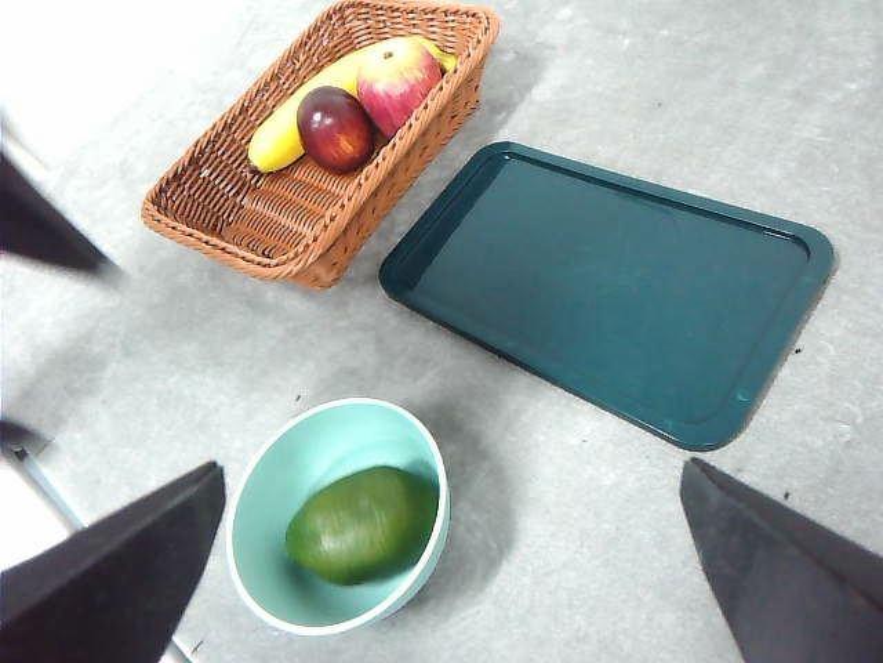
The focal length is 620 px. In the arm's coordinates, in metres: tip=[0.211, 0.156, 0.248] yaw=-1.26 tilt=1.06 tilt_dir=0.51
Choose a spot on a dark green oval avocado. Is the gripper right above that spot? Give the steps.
Dark green oval avocado: at (362, 522)
Where the gripper would land: below the picture
Gap right in the picture ≈ -0.102 m
Gap up in the picture ≈ 0.060 m
Picture right, in the arm's axes = (cos(yaw), sin(yaw)) = (cos(-1.26), sin(-1.26)) = (0.306, -0.952)
Picture up, in the arm's axes = (-sin(yaw), cos(yaw)) = (0.952, 0.306)
Move = gap right × picture right + gap up × picture up = -0.102 × (0.306, -0.952) + 0.060 × (0.952, 0.306) = (0.026, 0.115) m
New position = tip + move = (0.211, 0.156) + (0.026, 0.115) = (0.237, 0.271) m
Length of the move = √(0.026² + 0.115²) = 0.118 m
Lined up (within 0.02 m)? 0.118 ≥ 0.02, so no
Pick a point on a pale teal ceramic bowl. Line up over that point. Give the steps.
Pale teal ceramic bowl: at (415, 471)
Where the gripper would land: below the picture
Gap right in the picture ≈ -0.088 m
Gap up in the picture ≈ 0.099 m
Picture right, in the arm's axes = (cos(yaw), sin(yaw)) = (cos(-1.26), sin(-1.26)) = (0.306, -0.952)
Picture up, in the arm's axes = (-sin(yaw), cos(yaw)) = (0.952, 0.306)
Move = gap right × picture right + gap up × picture up = -0.088 × (0.306, -0.952) + 0.099 × (0.952, 0.306) = (0.067, 0.114) m
New position = tip + move = (0.211, 0.156) + (0.067, 0.114) = (0.278, 0.270) m
Length of the move = √(0.067² + 0.114²) = 0.132 m
Lined up before moving (within 0.02 m)? 0.132 ≥ 0.02, so no
